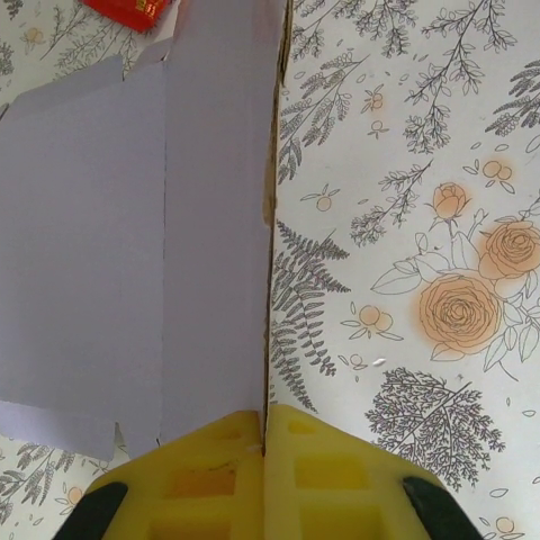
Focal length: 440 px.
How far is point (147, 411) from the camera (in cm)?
23.6
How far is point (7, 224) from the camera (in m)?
0.303
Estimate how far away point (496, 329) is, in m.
0.214
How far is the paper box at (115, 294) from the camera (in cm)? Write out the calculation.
Physical size ≈ 22.7 cm
Endpoints: (107, 458), (127, 76)
Size in the image = √((127 - 107)² + (458 - 76)²) = 383 px
Depth = focal length × physical size / size in the image = 440 × 22.7 / 383 = 26.1 cm
